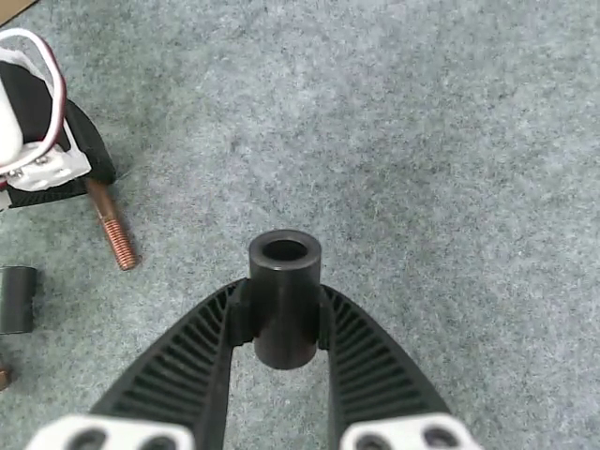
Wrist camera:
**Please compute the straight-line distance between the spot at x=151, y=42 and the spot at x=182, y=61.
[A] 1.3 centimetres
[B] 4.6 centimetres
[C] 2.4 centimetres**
C

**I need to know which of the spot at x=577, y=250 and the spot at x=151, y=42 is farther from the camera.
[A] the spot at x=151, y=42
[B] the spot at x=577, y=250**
A

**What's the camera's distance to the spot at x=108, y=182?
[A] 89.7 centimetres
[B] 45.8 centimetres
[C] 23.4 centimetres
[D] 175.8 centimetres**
C

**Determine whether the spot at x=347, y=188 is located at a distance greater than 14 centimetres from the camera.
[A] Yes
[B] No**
A

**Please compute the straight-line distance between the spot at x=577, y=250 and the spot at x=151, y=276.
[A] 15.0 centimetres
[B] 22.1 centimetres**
B

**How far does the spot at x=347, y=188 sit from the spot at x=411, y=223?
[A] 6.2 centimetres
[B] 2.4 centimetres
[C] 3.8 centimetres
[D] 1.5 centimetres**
C

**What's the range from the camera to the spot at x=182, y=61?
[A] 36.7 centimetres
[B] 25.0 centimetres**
B

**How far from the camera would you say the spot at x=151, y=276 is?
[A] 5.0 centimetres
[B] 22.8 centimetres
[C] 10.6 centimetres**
B

